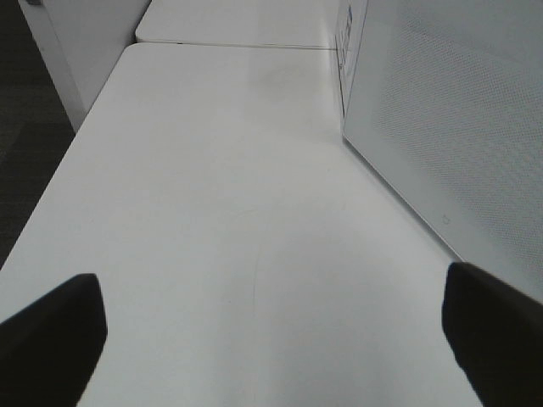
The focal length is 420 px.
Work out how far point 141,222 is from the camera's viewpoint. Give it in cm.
I'd estimate 46.0 centimetres.
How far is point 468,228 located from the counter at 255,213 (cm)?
approx 21.6 centimetres
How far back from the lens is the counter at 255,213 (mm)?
Somewhere near 470 millimetres.
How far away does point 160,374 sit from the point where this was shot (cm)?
Roughly 35.2 centimetres.
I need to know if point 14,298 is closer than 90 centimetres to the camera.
yes
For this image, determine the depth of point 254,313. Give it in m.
I'd estimate 0.389 metres.
